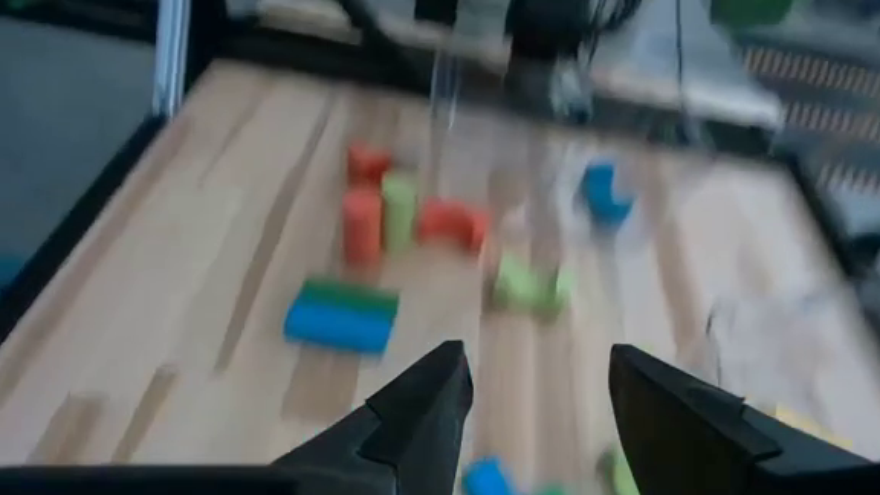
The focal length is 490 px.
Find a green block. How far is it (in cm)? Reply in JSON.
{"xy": [324, 291], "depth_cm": 38.4}
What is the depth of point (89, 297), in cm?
35.6
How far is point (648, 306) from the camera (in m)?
0.462
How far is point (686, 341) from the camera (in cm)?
44.6
